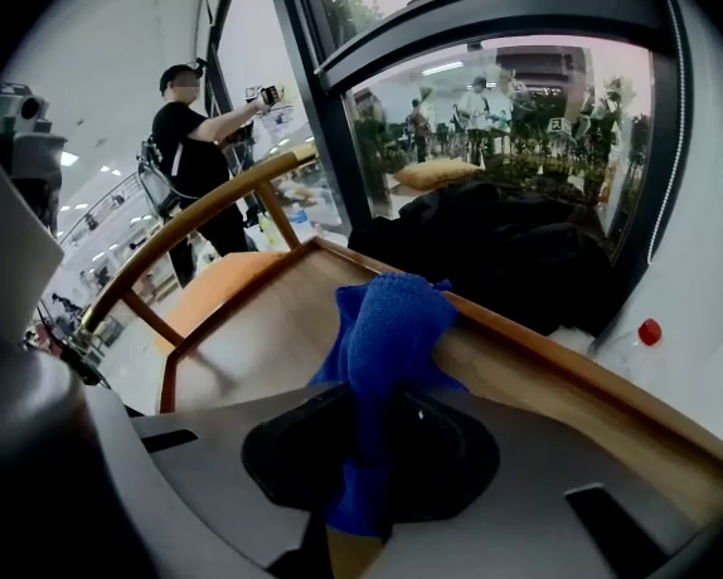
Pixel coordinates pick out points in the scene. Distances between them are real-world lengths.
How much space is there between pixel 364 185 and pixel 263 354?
2.509 ft

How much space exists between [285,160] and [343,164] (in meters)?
0.526

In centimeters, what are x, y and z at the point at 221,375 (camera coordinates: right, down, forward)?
(-14.4, 8.8, 16.2)

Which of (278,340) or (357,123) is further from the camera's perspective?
(357,123)

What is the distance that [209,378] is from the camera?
163 mm

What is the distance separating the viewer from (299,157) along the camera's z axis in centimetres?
22.1

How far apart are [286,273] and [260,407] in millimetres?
211

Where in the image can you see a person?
(194, 130)

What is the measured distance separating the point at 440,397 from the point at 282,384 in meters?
0.119

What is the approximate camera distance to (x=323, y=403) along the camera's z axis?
7.4 cm

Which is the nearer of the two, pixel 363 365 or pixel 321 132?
pixel 363 365

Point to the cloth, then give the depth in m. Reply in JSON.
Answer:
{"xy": [388, 332], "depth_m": 0.093}

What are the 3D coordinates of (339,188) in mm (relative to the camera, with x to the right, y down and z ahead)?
(-88, -390, 679)

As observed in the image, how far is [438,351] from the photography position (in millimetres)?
116

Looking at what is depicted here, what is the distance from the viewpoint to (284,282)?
0.788 feet

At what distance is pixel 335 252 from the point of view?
246mm

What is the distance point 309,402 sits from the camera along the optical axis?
2.92 inches

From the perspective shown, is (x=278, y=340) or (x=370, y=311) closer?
(x=370, y=311)

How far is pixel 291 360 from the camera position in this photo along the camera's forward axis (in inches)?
5.93
